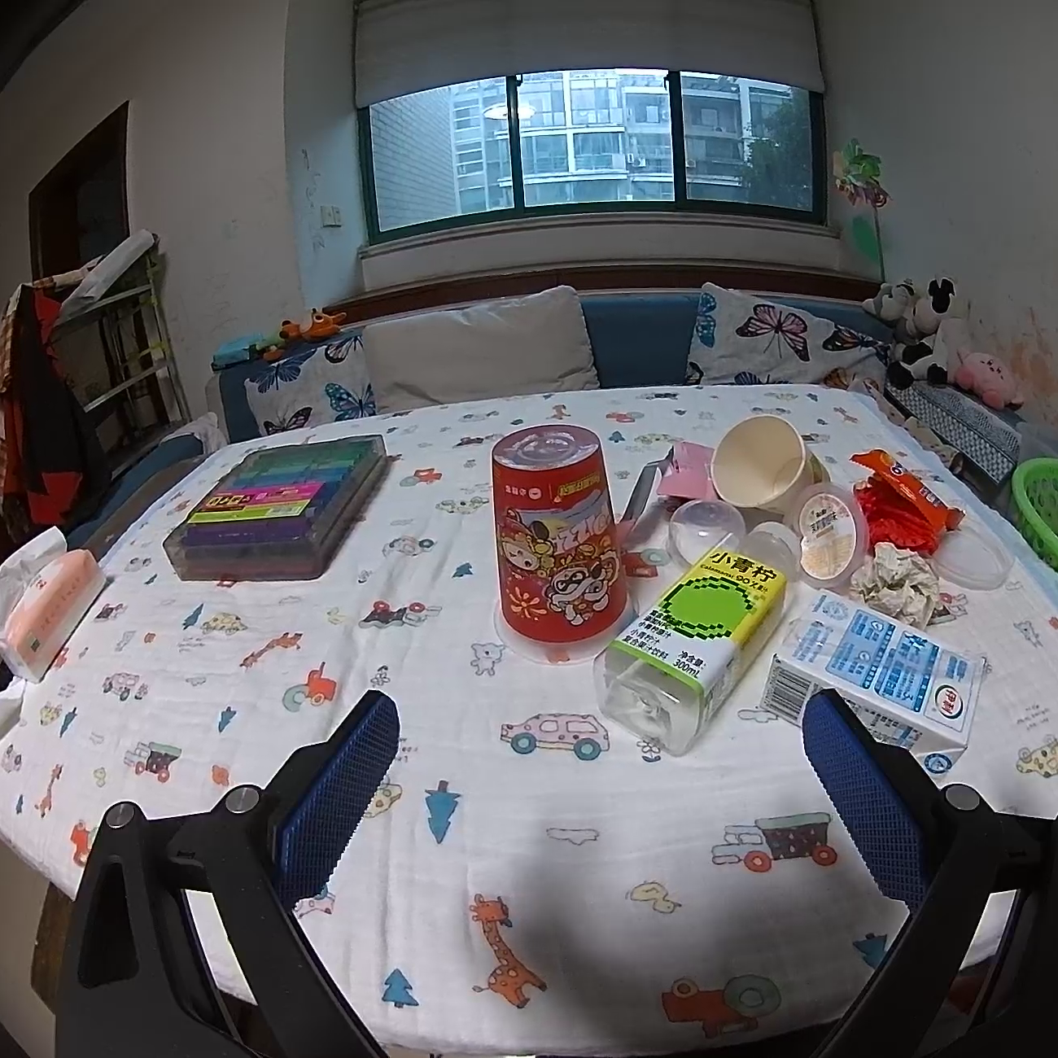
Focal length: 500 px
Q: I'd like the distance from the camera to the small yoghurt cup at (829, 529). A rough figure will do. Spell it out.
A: thirty-one centimetres
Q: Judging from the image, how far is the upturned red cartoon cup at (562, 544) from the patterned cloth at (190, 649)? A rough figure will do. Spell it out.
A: thirty-one centimetres
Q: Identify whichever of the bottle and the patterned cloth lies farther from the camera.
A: the patterned cloth
